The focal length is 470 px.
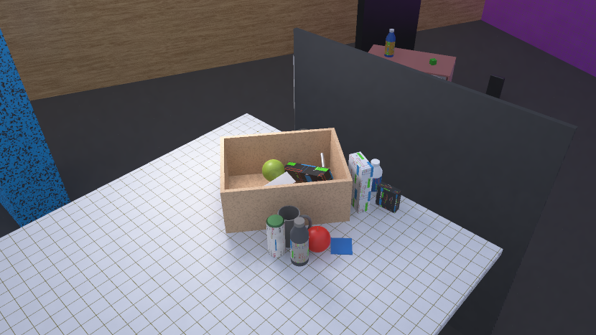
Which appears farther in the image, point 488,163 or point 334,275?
point 488,163

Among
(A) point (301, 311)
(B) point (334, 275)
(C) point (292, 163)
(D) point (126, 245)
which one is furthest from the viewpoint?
(C) point (292, 163)

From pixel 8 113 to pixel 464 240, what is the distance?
2283 millimetres

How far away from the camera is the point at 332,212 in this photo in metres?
1.507

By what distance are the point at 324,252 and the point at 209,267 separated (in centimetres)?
34.4

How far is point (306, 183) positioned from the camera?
142.7 centimetres

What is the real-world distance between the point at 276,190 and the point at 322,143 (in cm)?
34.9

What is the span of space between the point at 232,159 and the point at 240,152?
0.142ft

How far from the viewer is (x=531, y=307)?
2.341 metres

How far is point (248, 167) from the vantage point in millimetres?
1715

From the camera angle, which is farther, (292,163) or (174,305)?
(292,163)

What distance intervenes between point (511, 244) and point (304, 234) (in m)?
0.932

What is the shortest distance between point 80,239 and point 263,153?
65.3 centimetres

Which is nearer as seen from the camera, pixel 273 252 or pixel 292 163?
pixel 273 252

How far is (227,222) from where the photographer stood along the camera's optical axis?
1473mm

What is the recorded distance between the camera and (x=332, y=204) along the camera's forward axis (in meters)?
1.486

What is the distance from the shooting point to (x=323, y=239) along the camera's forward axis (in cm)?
139.1

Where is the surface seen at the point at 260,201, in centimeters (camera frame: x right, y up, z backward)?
(-11.5, -10.3, -143.8)

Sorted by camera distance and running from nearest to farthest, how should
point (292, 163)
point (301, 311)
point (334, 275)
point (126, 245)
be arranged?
1. point (301, 311)
2. point (334, 275)
3. point (126, 245)
4. point (292, 163)

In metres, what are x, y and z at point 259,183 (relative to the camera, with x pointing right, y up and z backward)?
(-0.138, -0.057, -1.694)

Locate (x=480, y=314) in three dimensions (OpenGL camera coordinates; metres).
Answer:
(0.808, -0.651, -2.084)

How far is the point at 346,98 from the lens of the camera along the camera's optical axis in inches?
81.04

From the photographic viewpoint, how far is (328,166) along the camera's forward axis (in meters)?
1.758
